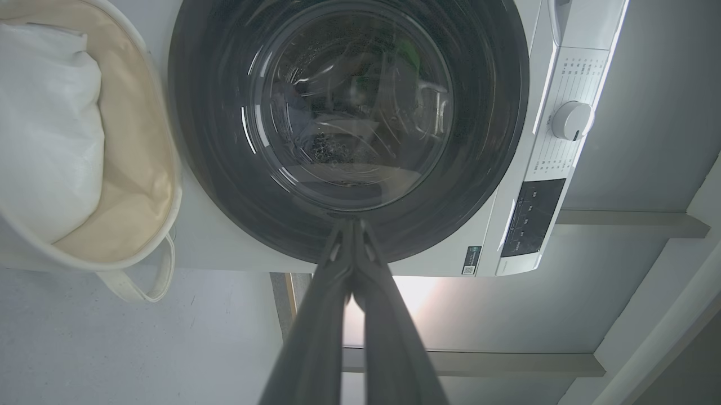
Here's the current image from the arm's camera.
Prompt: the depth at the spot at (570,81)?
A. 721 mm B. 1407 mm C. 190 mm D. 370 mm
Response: D

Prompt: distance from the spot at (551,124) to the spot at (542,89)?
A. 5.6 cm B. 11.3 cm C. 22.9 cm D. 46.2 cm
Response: A

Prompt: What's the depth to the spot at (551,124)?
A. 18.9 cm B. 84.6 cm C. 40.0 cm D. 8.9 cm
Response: C

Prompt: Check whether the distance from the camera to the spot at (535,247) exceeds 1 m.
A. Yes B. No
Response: B

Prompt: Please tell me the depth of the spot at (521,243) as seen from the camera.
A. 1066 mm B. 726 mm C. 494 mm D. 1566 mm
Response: C

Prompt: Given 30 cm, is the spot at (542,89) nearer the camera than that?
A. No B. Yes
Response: A

